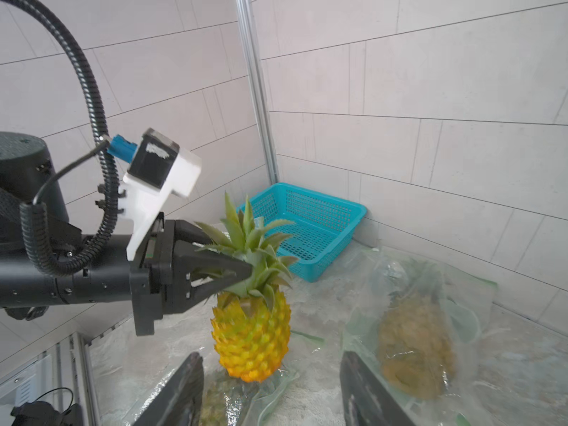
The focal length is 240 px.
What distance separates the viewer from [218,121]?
0.709 m

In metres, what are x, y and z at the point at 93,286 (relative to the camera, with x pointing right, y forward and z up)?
(-0.162, 0.191, -0.058)

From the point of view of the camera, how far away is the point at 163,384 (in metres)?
0.469

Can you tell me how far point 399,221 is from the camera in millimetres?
594

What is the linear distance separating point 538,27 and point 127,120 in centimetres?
73.3

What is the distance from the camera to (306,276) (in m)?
0.607

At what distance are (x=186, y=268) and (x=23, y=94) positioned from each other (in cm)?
53.5

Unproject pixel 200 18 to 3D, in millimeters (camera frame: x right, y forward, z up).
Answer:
(-208, 604, 445)

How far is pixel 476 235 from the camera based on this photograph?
489 millimetres

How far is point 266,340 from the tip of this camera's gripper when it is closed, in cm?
19.9

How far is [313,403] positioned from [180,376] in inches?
16.95

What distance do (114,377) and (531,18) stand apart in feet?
2.995

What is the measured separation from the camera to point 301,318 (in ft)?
1.770

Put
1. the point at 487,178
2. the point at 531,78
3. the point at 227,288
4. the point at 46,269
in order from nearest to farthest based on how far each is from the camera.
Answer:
the point at 46,269, the point at 227,288, the point at 531,78, the point at 487,178

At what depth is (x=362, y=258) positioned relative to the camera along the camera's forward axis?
2.141ft

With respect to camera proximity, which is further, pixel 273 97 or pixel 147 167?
pixel 273 97

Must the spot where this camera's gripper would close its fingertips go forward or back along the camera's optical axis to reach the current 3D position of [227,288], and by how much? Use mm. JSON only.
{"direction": "forward", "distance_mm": 160}

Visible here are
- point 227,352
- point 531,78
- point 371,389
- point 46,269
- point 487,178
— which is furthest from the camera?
point 487,178

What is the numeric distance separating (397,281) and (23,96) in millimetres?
804

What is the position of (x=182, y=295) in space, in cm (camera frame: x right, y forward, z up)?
(-9.6, 21.8, -7.3)

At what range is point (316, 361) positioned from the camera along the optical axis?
46.0 cm

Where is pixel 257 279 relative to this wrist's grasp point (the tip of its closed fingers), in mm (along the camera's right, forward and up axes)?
(-26, 171, -14)

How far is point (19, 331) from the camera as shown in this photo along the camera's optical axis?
1.730ft

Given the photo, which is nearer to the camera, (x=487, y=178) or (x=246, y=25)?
(x=487, y=178)

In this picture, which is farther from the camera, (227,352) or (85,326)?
(85,326)

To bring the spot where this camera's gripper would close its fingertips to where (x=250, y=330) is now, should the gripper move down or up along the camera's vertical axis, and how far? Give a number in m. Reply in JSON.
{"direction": "down", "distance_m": 0.071}

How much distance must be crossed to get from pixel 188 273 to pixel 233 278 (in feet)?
0.141
